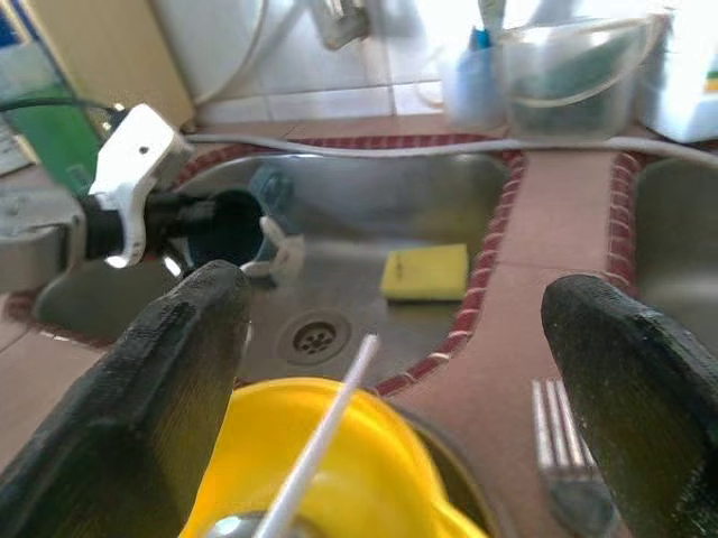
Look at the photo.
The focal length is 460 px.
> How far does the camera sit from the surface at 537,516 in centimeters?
17.2 cm
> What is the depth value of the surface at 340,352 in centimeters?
48.7 cm
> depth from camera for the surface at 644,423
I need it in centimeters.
6.8 cm
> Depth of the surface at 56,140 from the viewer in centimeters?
46.1 cm
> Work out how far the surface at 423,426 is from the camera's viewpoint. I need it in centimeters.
20.5 cm
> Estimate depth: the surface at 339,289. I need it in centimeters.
56.3 cm
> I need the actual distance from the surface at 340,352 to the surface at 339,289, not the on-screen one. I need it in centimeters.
9.9 cm
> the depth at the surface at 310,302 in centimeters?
55.9 cm
